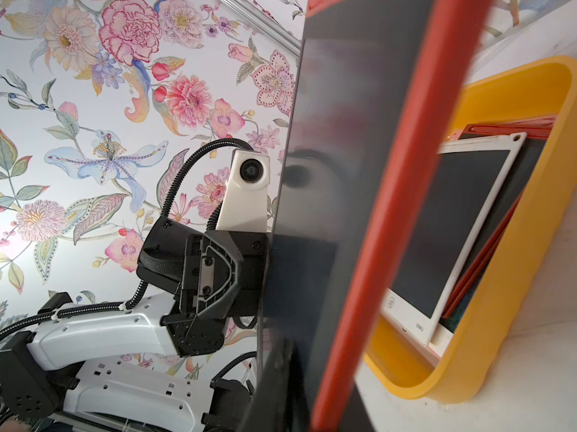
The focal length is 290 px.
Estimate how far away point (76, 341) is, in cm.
31.9
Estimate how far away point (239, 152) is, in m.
0.250
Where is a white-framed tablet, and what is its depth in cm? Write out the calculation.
Position in the image: (475, 161)
Endpoints: (400, 328), (485, 136)
Span in pixels = √((485 − 400)² + (328 − 136)²) = 210 px
Physical span ≈ 25.6 cm
Depth = focal length × physical span / span in pixels = 290 × 25.6 / 210 = 35.4 cm
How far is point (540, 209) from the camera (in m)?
0.247
